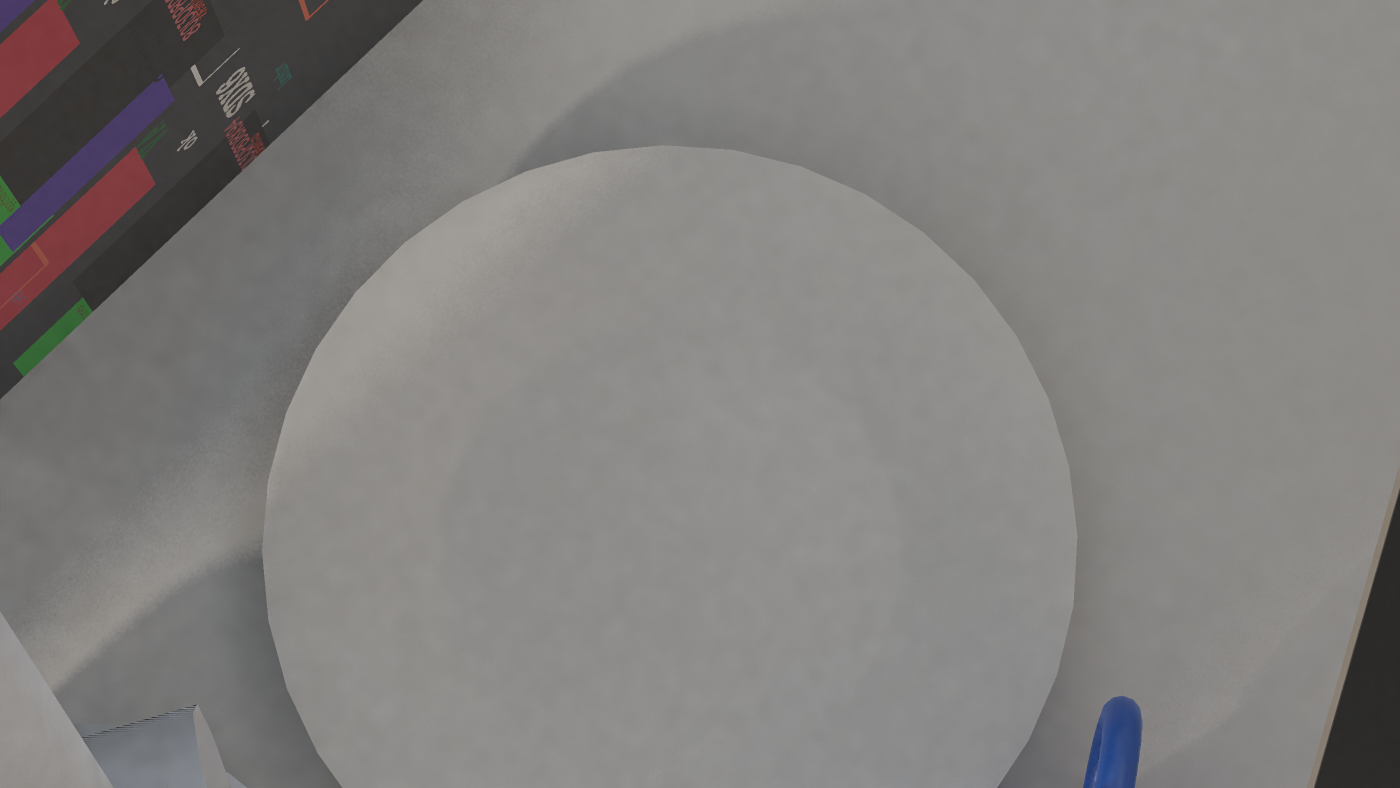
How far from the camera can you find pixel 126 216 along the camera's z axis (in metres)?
1.246

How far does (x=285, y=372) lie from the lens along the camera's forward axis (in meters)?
1.294

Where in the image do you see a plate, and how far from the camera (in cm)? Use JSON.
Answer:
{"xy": [669, 496], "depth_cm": 128.4}

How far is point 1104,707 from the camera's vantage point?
1.226m

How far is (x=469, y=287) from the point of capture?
4.210 ft

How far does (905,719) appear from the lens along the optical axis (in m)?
1.267

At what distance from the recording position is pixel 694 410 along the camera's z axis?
4.225 feet

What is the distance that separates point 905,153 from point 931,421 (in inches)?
3.01

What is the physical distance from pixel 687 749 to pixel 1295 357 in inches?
7.69

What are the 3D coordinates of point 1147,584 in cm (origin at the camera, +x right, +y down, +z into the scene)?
(12.0, 5.1, 128.3)

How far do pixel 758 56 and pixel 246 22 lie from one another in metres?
0.174

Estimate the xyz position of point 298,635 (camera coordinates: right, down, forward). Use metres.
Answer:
(-0.106, 0.064, 1.262)

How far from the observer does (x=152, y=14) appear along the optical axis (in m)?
1.123

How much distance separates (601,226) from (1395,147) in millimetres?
217

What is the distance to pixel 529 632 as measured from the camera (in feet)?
4.192
